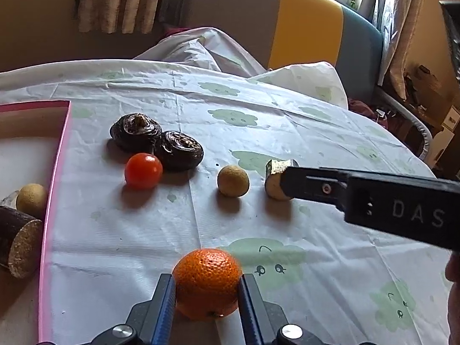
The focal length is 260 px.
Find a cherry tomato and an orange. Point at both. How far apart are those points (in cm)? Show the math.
Cherry tomato: at (143, 168), depth ≈ 19.0 cm
Orange: at (208, 274), depth ≈ 11.8 cm
Difference in the image plane ≈ 7.7 cm
Depth difference = 19.0 - 11.8 = 7.2 cm
Distance = √(difference in the image plane² + depth difference²) = √(7.7² + 7.2²) = 10.5 cm
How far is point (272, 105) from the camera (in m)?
0.388
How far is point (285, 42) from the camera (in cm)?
92.2
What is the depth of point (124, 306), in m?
0.133
